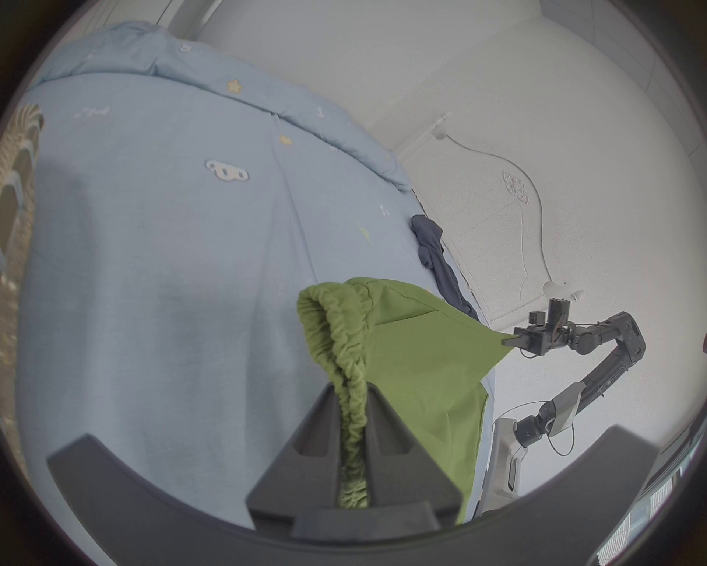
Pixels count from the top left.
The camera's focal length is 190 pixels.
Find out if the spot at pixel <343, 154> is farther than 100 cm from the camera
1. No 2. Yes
1
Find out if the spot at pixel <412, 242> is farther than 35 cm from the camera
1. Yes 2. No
1
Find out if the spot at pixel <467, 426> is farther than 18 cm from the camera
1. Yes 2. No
1
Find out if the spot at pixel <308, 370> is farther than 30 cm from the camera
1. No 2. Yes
1
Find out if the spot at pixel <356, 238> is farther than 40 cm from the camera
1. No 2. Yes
1
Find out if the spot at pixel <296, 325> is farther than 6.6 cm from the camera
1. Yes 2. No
1
